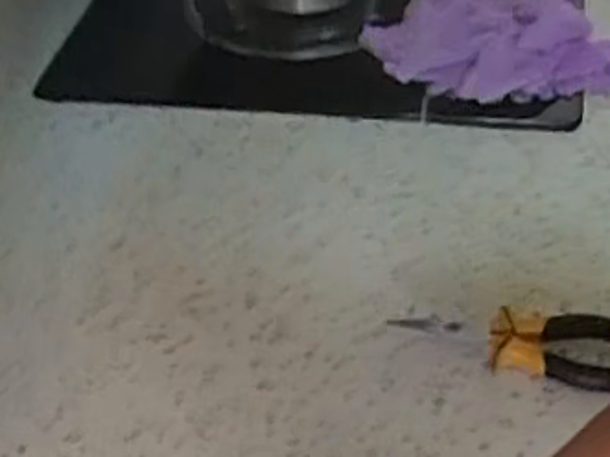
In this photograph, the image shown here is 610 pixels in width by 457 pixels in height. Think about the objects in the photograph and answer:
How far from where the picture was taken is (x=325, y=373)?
25.83 inches

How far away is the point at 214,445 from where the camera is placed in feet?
2.054

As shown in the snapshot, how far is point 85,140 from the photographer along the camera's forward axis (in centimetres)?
84.0

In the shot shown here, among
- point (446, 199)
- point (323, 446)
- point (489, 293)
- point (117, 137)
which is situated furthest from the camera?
point (117, 137)

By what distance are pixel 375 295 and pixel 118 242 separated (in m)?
0.198

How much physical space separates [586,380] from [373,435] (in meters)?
0.136

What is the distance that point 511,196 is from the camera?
2.482ft

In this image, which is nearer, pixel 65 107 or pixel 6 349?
pixel 6 349

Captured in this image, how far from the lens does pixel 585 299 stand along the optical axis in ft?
2.203

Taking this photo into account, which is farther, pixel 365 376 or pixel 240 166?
pixel 240 166

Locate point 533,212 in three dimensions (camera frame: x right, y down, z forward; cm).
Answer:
(16.7, -1.1, 74.0)

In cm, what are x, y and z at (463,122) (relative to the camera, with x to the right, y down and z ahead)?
(12.6, -8.5, 80.8)

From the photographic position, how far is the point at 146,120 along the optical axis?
0.841 meters

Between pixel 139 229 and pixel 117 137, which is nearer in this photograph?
pixel 139 229

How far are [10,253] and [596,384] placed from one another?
0.421 m

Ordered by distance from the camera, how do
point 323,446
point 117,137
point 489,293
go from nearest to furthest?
point 323,446 < point 489,293 < point 117,137

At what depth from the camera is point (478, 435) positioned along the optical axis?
614mm

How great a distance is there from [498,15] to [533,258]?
0.769ft

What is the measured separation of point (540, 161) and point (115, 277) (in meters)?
0.330

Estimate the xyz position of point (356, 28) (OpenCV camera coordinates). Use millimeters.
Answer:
(46, -179, 909)

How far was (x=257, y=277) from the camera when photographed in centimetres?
71.3

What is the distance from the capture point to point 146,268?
738 millimetres

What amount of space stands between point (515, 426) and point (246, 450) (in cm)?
16.3
